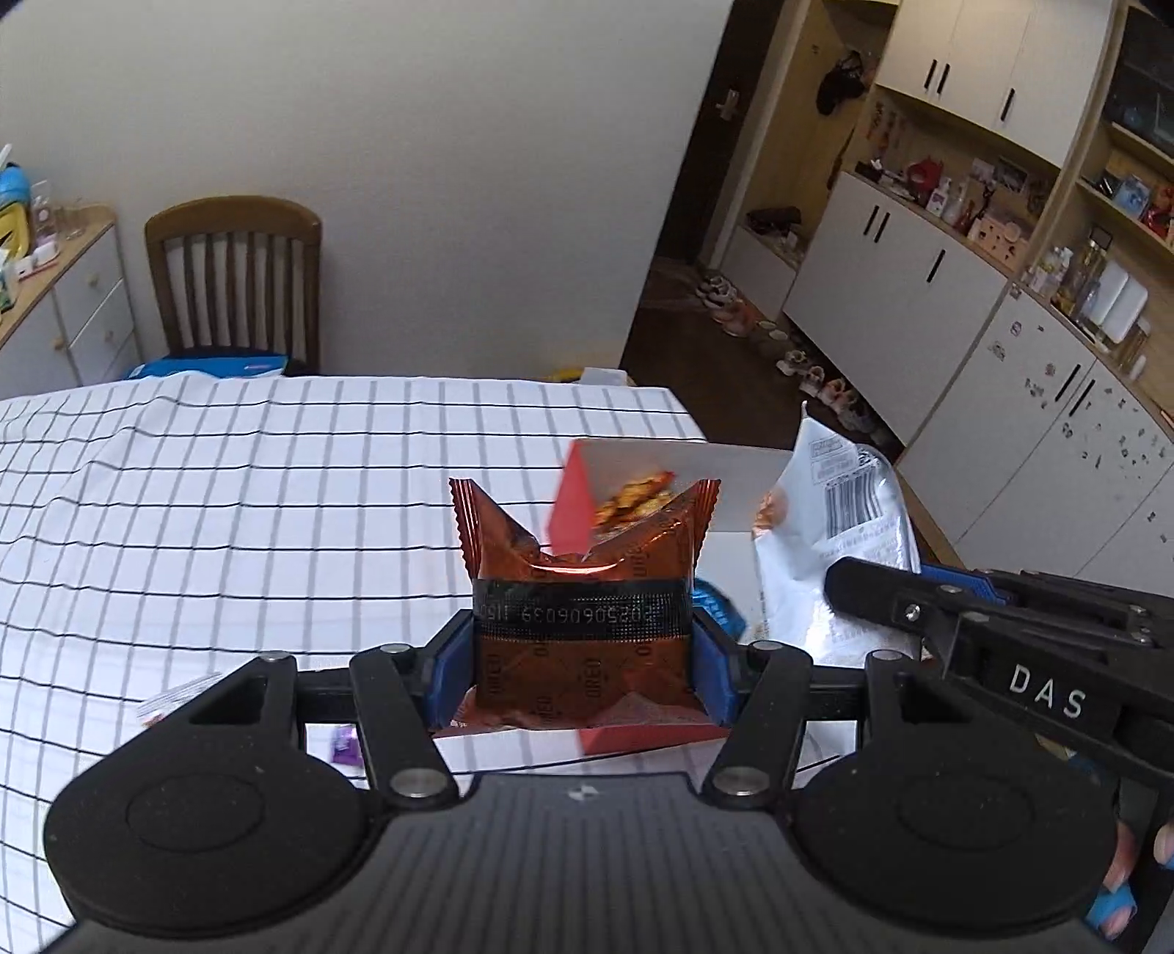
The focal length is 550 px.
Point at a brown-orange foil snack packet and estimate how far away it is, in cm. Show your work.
Pixel: (580, 641)
Endpoints: (474, 603), (691, 604)
Size in pixels = sqrt((691 - 474)^2 + (604 - 603)^2) = 217 px
Physical size: about 4.9 cm
Distance from the camera = focal length * physical size / size in pixels = 550 * 4.9 / 217 = 12.4 cm
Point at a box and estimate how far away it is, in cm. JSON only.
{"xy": [572, 518], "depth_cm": 36.6}
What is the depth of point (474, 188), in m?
0.941
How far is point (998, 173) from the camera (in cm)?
133.9
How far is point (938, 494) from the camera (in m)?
1.561
